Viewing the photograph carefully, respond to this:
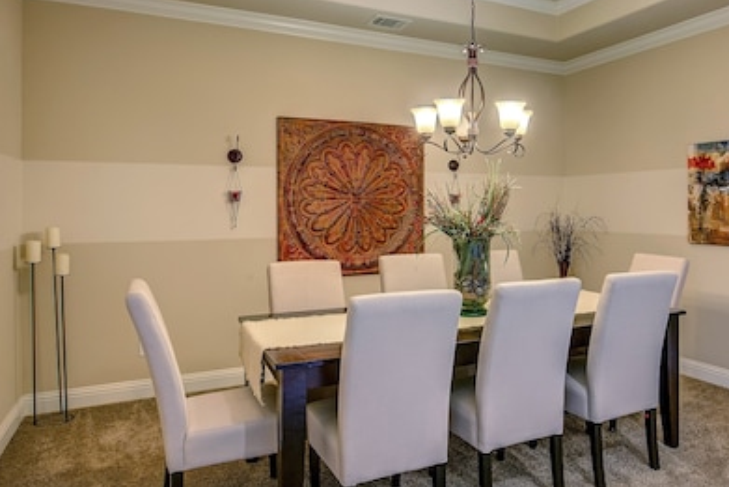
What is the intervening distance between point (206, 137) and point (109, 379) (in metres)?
1.70

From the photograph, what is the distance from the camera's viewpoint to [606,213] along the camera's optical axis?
481 centimetres

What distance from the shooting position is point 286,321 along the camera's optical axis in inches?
117

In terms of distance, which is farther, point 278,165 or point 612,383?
point 278,165

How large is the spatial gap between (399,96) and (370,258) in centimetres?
133

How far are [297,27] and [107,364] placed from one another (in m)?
2.64

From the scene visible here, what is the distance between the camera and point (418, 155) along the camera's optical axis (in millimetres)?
4733

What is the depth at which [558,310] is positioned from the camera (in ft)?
7.78

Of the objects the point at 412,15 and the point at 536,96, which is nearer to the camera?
the point at 412,15

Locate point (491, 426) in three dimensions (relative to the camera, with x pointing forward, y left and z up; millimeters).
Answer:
(2390, -524, -743)

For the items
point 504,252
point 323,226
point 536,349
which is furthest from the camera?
point 323,226

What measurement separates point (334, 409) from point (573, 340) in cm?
115

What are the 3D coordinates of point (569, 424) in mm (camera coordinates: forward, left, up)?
(3399, -1218, -1067)

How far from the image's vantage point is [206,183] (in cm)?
425

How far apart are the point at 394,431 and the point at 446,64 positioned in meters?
3.47

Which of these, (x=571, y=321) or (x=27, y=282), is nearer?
(x=571, y=321)

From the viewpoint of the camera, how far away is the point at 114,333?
162 inches

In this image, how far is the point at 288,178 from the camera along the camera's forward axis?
4.37 m

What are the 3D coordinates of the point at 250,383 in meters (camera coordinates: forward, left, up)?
(2.69, 0.48, -0.60)

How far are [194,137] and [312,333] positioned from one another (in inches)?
82.5

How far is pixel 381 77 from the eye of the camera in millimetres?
4637

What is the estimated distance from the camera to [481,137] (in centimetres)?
497

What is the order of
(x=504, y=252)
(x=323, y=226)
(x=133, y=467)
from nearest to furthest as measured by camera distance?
(x=133, y=467) → (x=504, y=252) → (x=323, y=226)
